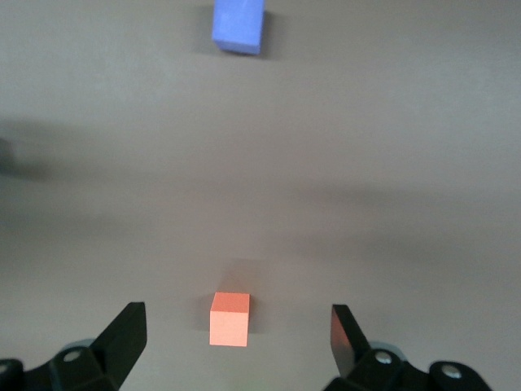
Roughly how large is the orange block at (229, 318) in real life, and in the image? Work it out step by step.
Actual size ≈ 8.2 cm
Opposite edges: (228, 345), (230, 292)
Size in pixels = √((230 − 228)² + (345 − 292)²) = 53 px
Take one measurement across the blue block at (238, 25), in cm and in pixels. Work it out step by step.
Actual size ≈ 6.0 cm
Opposite edges: (213, 23), (261, 27)
Size in pixels = √((261 − 213)² + (27 − 23)²) = 48 px
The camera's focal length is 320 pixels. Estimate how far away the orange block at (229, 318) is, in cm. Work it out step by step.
Distance = focal length × actual size / size in pixels = 320 × 8.2 / 53 = 49.5 cm
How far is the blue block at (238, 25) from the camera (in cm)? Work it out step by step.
Distance = focal length × actual size / size in pixels = 320 × 6.0 / 48 = 40.0 cm
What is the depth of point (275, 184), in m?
0.499
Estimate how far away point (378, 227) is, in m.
0.517
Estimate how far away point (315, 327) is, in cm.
56.3
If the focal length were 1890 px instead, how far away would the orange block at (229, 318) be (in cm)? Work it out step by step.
Distance = focal length × actual size / size in pixels = 1890 × 8.2 / 53 = 292.4 cm
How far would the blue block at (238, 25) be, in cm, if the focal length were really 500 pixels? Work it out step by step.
Distance = focal length × actual size / size in pixels = 500 × 6.0 / 48 = 62.5 cm
